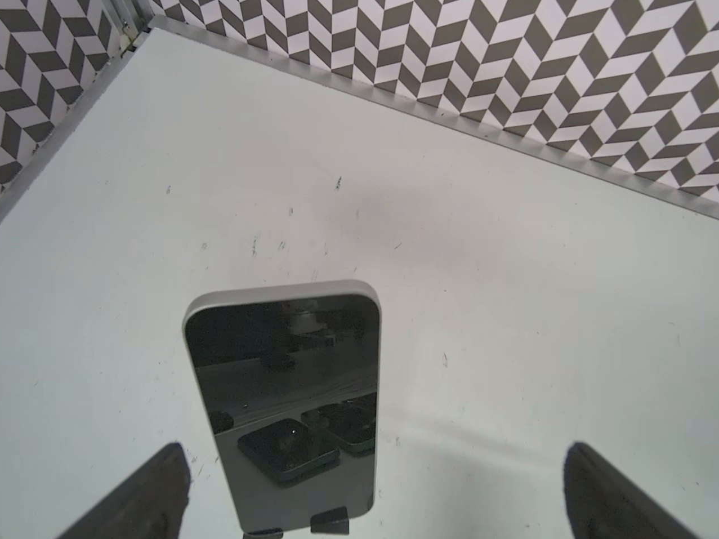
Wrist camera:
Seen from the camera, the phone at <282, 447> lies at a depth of 0.181 m.
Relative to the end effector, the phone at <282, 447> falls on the left.
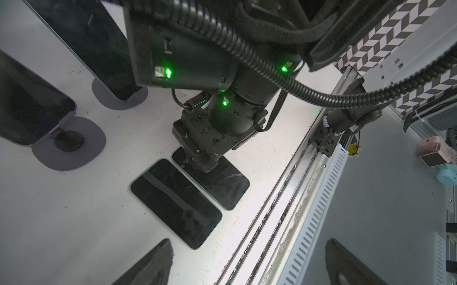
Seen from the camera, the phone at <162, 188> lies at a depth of 0.269 m.
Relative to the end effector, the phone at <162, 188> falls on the left.
